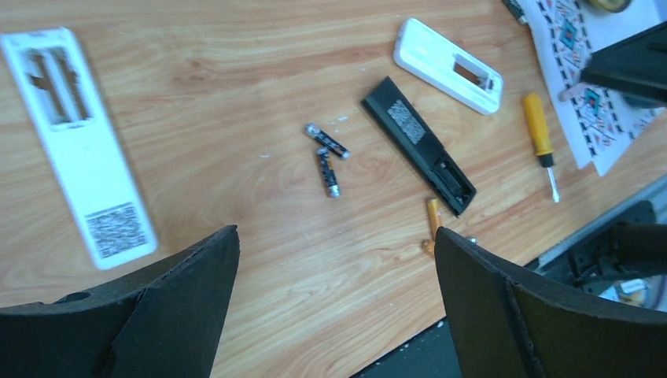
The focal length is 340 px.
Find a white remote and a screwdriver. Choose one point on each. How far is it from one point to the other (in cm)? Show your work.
White remote: at (42, 51), depth: about 20.1 cm
Screwdriver: at (538, 129), depth: about 39.6 cm
Offset in the image plane: about 41.0 cm
Depth offset = 39.6 - 20.1 = 19.5 cm
Distance = sqrt(offset in the image plane^2 + depth offset^2) = sqrt(41.0^2 + 19.5^2) = 45.4 cm
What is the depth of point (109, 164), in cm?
21.1
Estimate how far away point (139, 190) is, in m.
0.234
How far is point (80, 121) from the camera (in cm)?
20.6
